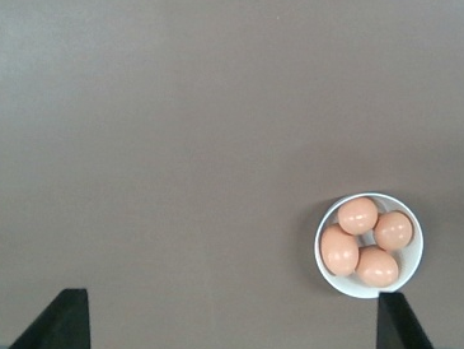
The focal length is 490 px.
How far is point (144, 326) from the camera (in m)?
0.587
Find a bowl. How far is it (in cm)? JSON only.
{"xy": [350, 285], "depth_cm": 54.3}
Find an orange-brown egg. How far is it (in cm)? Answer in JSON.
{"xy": [395, 228], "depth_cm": 53.4}
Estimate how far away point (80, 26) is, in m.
0.550
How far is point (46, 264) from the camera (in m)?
0.577
